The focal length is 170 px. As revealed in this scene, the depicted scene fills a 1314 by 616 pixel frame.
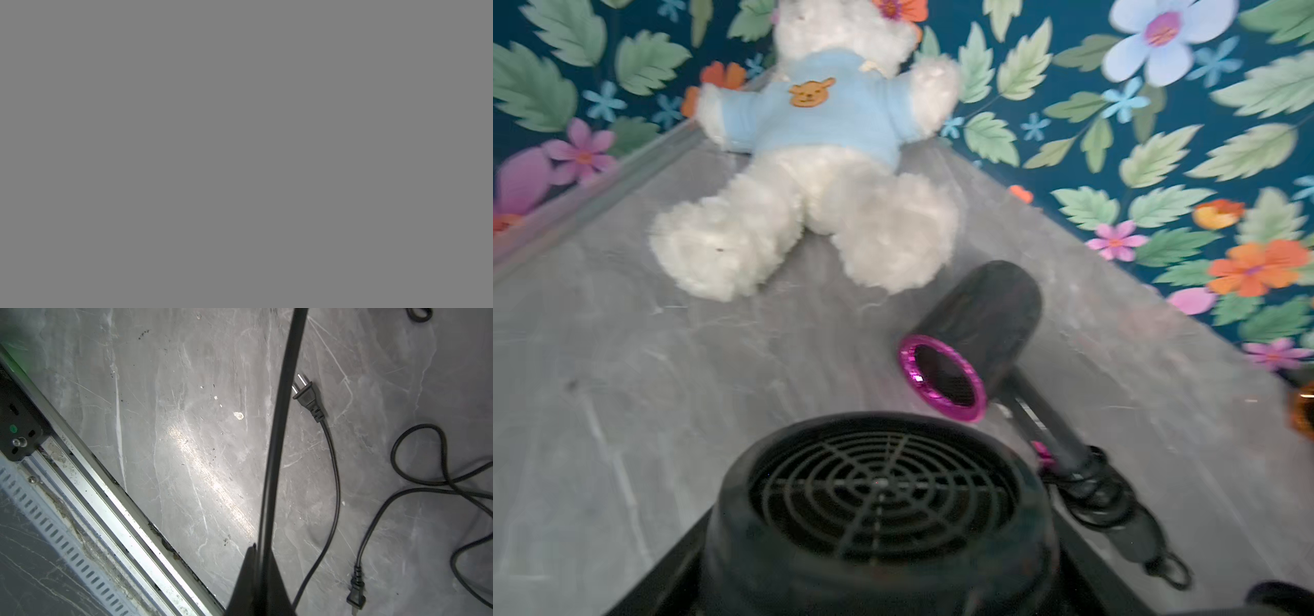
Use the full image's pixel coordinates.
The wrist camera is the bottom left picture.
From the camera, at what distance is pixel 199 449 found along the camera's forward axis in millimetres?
233

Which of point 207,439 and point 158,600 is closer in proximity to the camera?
point 207,439

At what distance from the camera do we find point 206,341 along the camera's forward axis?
0.215 m

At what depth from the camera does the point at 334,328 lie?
20.4 cm

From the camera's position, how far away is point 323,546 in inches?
9.46

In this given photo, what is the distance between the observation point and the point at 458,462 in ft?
0.704

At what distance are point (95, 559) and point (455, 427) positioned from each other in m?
0.521

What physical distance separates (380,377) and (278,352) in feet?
0.412

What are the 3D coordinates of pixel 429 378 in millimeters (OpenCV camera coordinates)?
(207, -88, 204)

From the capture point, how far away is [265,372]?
0.705 ft

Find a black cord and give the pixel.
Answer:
(280, 415)

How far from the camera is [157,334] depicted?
21.7 centimetres

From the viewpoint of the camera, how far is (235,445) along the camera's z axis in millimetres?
229

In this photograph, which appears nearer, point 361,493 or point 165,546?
point 361,493

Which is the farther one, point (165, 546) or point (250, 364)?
point (165, 546)

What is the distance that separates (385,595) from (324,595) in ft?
0.276

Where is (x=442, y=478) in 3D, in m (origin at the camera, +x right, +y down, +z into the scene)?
(0.238, 0.026, 0.219)

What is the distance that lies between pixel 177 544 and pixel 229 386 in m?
0.222
